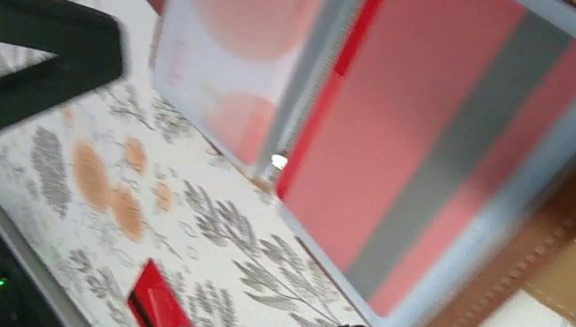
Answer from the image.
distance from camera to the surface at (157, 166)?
It's roughly 0.23 m from the lens.
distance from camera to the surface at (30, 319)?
It's roughly 0.39 m from the lens.
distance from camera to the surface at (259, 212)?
It's roughly 0.19 m from the lens.
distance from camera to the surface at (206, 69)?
It's roughly 0.17 m from the lens.
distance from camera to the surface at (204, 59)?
It's roughly 0.17 m from the lens.
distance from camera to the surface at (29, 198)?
It's roughly 0.36 m from the lens.
